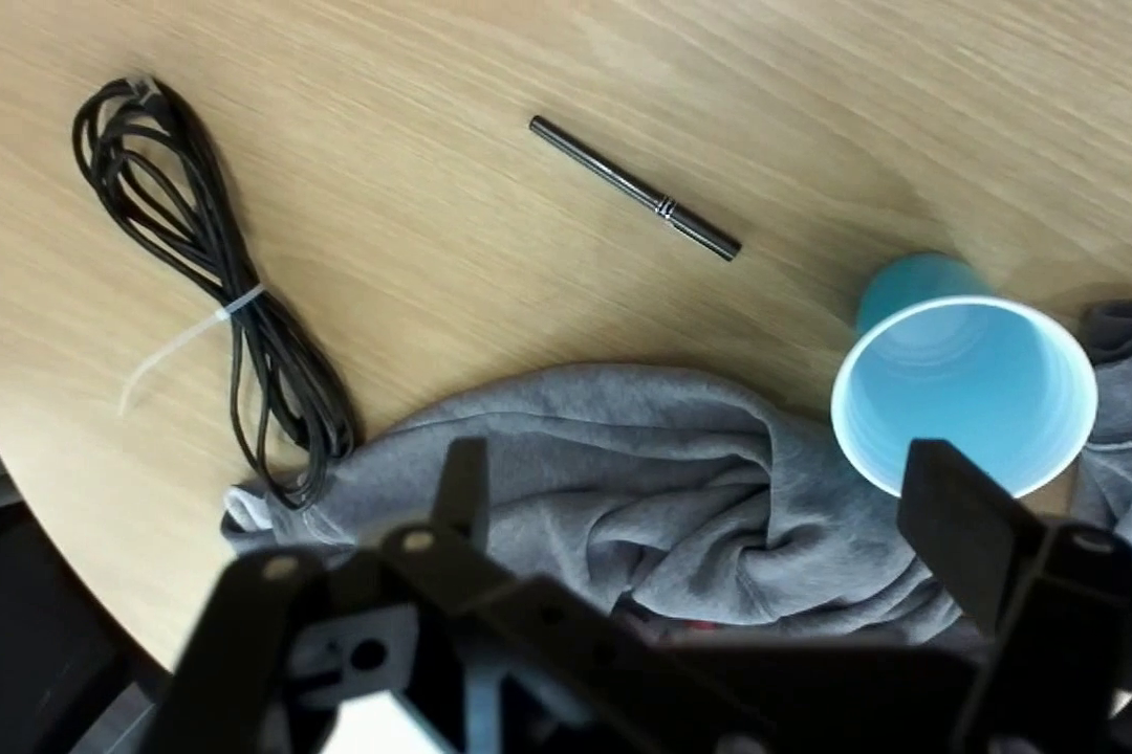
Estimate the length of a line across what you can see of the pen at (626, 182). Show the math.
Real size ≈ 13.7 cm
Edges: (530, 120), (738, 255)
Size in pixels = sqrt((738 - 530)^2 + (255 - 120)^2) = 248 px
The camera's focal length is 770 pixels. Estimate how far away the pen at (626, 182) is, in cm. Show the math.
Distance = focal length * real size / size in pixels = 770 * 13.7 / 248 = 42.5 cm
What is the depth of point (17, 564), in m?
1.13
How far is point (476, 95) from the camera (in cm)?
43.4
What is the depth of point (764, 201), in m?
0.41
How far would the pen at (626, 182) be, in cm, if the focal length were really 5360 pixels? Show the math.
Distance = focal length * real size / size in pixels = 5360 * 13.7 / 248 = 296.1 cm
